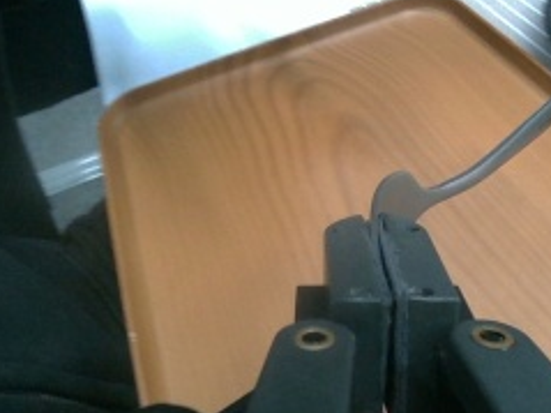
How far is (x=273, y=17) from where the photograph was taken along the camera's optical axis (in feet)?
1.346

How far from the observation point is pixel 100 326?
27.0 cm

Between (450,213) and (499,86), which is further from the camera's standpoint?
(499,86)

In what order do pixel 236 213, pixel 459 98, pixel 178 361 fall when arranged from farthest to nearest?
pixel 459 98, pixel 236 213, pixel 178 361

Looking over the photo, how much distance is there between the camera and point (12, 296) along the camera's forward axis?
24.9 centimetres

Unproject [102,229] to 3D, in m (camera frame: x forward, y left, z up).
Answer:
(0.393, 0.129, -0.018)

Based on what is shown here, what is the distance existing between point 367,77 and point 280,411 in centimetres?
29.9

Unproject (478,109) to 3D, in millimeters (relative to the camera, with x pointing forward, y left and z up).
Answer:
(288, -120, 57)

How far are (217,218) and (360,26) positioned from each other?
0.189 m

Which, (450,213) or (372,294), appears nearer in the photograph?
(372,294)

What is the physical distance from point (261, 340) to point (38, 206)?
421 millimetres

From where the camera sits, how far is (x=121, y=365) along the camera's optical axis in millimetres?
244

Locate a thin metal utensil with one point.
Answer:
(485, 162)

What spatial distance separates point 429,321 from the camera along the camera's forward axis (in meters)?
0.078

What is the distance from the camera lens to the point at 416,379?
7.9 cm

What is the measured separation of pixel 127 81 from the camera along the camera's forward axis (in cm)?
39.0

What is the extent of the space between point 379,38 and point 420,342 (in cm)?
31.6

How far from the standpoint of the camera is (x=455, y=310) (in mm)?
78
